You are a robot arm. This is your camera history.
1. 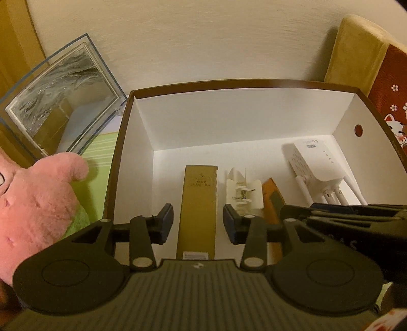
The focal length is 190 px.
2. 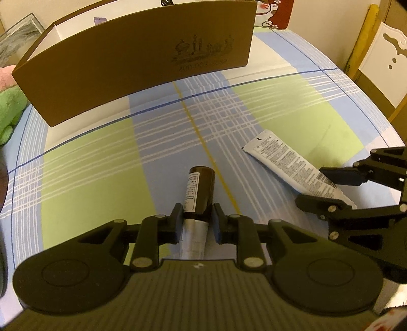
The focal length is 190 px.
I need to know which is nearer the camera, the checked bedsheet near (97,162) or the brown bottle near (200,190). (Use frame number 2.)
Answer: The nearer one is the brown bottle.
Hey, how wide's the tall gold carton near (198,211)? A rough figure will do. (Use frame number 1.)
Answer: The tall gold carton near (198,211): about 3 cm.
